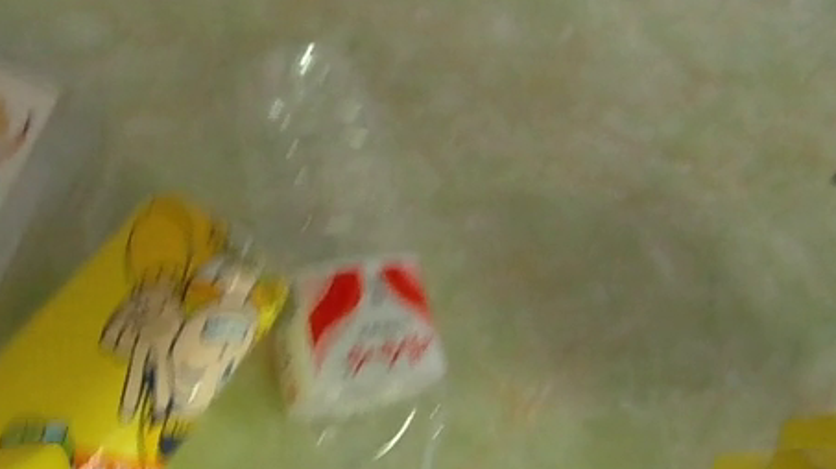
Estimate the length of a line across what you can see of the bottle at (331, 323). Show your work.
Real size ~ 6.1 cm
Edges: (277, 338), (426, 300)
Apparent size = sqrt((426 - 277)**2 + (338 - 300)**2) = 154 px
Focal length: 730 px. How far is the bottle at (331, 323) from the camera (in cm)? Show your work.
Depth = focal length * real size / apparent size = 730 * 6.1 / 154 = 28.9 cm
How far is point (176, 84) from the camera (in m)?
0.363
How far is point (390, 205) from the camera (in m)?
0.380
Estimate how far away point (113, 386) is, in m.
0.226
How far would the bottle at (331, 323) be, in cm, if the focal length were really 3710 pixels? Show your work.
Depth = focal length * real size / apparent size = 3710 * 6.1 / 154 = 147.0 cm
